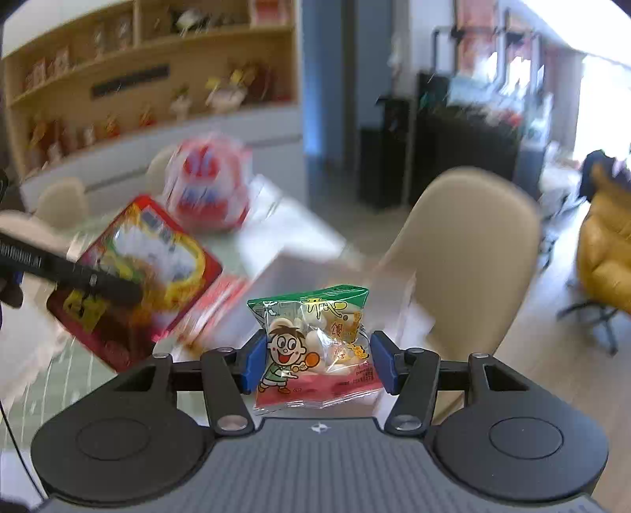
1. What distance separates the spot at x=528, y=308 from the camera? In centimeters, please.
Roughly 145.3 centimeters.
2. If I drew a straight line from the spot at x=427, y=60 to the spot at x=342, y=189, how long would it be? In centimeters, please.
Roughly 154.3 centimeters.
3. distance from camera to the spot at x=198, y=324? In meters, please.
Roughly 0.375 meters.
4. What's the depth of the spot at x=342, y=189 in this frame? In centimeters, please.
Roughly 292.2 centimeters.
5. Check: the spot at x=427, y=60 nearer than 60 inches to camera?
No.
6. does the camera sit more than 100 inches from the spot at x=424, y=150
No.
